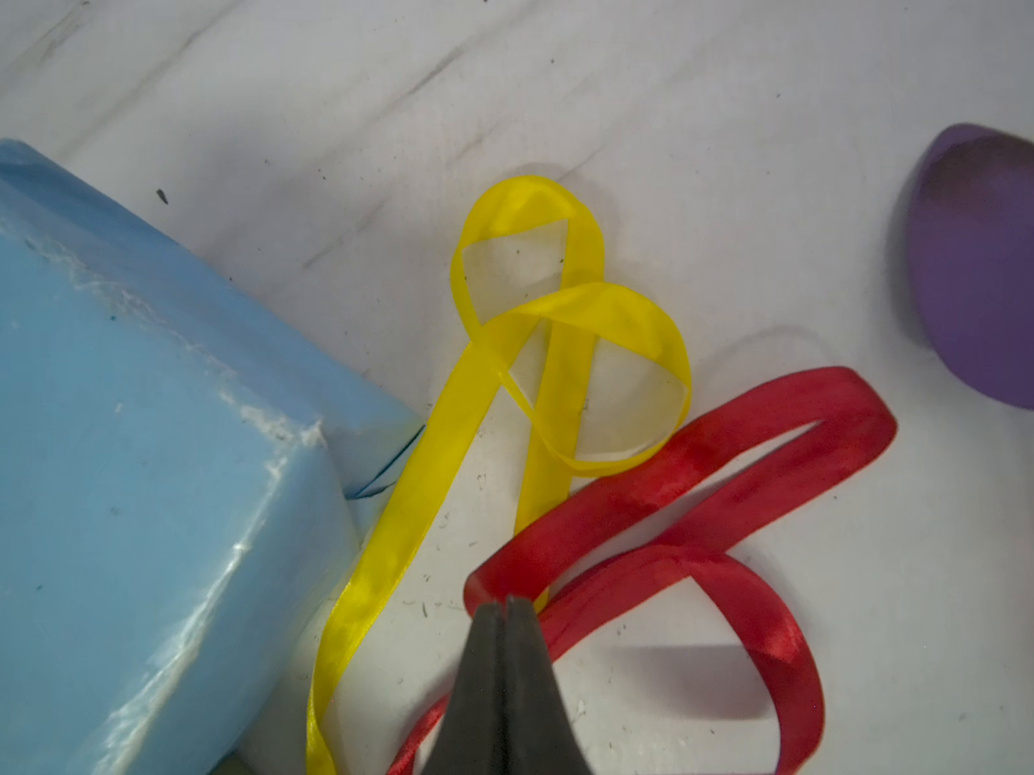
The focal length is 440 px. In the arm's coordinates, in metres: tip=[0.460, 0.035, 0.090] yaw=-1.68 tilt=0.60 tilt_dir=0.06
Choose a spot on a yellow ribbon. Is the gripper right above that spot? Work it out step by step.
Yellow ribbon: at (591, 308)
Going straight down, the gripper lands at: (523, 548)
Error right in the image: about 0.027 m
Error up in the image: about 0.084 m
Image right, in the arm's axes = (cos(yaw), sin(yaw)) = (cos(-1.68), sin(-1.68)) = (-0.109, -0.994)
Image up, in the arm's axes = (-sin(yaw), cos(yaw)) = (0.994, -0.109)
Move = error right * image right + error up * image up = 0.027 * (-0.109, -0.994) + 0.084 * (0.994, -0.109) = (0.081, -0.036) m
Goal = tip + move = (0.460, 0.035) + (0.081, -0.036) = (0.541, -0.001) m
Distance to move = sqrt(0.081^2 + (-0.036)^2) = 0.089 m
Lined up (within 0.02 m)? 0.089 >= 0.02, so no
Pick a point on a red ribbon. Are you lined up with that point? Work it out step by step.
Red ribbon: at (828, 399)
Going straight down, the gripper lands at: (523, 548)
Error right in the image: about 0.112 m
Error up in the image: about 0.053 m
Image right, in the arm's axes = (cos(yaw), sin(yaw)) = (cos(-1.68), sin(-1.68)) = (-0.109, -0.994)
Image up, in the arm's axes = (-sin(yaw), cos(yaw)) = (0.994, -0.109)
Move = error right * image right + error up * image up = 0.112 * (-0.109, -0.994) + 0.053 * (0.994, -0.109) = (0.040, -0.117) m
Goal = tip + move = (0.460, 0.035) + (0.040, -0.117) = (0.500, -0.082) m
Distance to move = sqrt(0.040^2 + (-0.117)^2) = 0.124 m
Lined up (within 0.02 m)? 0.124 >= 0.02, so no
